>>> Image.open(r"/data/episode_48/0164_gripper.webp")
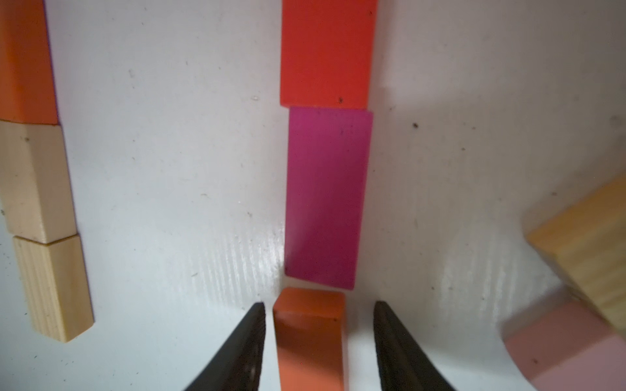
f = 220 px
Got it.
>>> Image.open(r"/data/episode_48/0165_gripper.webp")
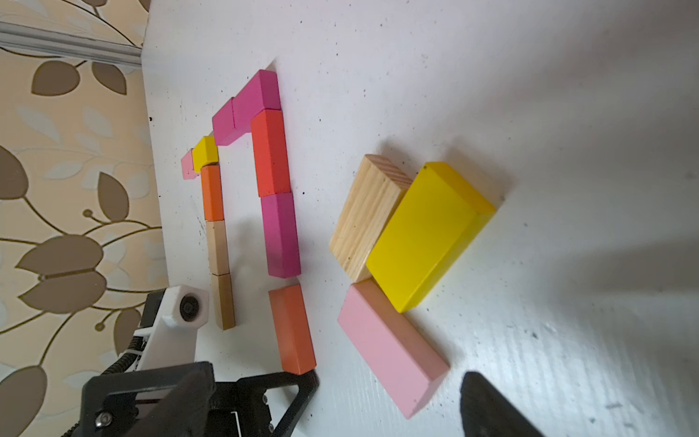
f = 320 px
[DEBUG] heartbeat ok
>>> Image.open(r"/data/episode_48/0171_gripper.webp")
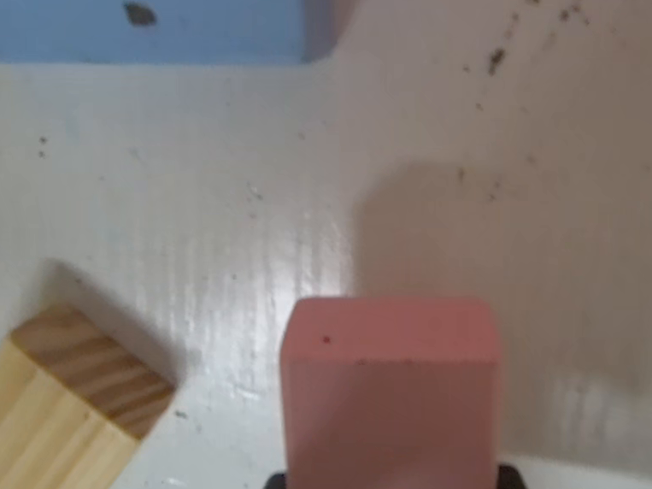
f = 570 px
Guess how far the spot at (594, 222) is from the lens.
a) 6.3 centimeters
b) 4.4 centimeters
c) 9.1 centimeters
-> c) 9.1 centimeters
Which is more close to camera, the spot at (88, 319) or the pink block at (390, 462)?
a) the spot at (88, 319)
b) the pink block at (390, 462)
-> b) the pink block at (390, 462)
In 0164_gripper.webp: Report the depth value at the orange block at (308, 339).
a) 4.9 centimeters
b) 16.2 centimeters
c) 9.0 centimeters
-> c) 9.0 centimeters
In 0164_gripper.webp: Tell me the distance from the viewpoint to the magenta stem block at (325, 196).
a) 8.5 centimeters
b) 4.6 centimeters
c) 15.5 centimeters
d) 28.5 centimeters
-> a) 8.5 centimeters
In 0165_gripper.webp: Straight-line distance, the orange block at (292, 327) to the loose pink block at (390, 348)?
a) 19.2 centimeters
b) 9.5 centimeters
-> b) 9.5 centimeters
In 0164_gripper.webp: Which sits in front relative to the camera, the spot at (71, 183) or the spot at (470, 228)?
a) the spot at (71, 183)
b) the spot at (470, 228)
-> b) the spot at (470, 228)
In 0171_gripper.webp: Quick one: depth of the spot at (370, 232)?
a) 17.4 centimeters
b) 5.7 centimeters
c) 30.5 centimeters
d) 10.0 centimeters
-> d) 10.0 centimeters
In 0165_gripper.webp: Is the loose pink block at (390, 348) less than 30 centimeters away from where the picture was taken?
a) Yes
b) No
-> a) Yes
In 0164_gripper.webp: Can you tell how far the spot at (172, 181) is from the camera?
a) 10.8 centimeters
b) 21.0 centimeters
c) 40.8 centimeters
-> a) 10.8 centimeters
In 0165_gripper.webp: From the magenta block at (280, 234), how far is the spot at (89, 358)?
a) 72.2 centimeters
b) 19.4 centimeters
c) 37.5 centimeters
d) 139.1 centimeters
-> a) 72.2 centimeters
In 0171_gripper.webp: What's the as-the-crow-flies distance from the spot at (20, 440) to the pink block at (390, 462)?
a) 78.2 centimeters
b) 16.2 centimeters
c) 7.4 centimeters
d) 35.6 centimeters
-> c) 7.4 centimeters
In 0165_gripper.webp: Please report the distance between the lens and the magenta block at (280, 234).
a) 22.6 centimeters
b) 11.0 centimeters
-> a) 22.6 centimeters
